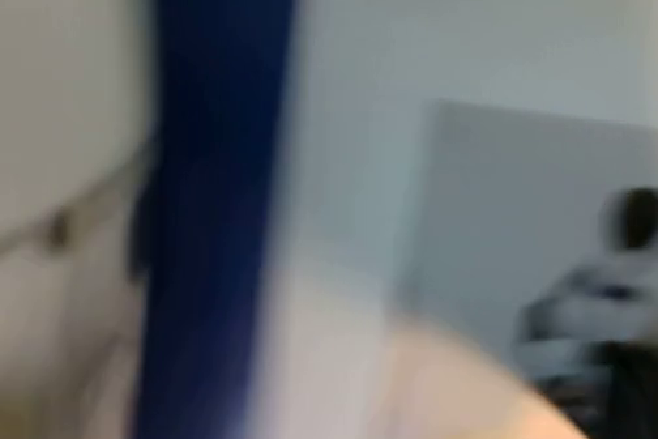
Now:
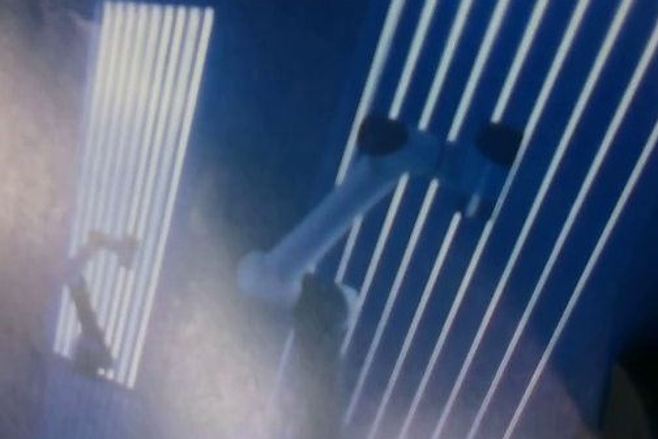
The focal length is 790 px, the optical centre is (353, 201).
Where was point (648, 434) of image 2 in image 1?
on the gripper
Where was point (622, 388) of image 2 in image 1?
on the gripper
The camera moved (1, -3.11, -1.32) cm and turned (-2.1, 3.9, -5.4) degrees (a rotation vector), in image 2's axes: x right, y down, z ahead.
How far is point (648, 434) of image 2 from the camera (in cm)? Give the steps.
In image 1: it moves with the camera, so can't triangulate
Estimated depth ≈ 9.5 cm
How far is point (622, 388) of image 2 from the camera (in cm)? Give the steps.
In image 1: it moves with the camera, so can't triangulate
Estimated depth ≈ 11.1 cm
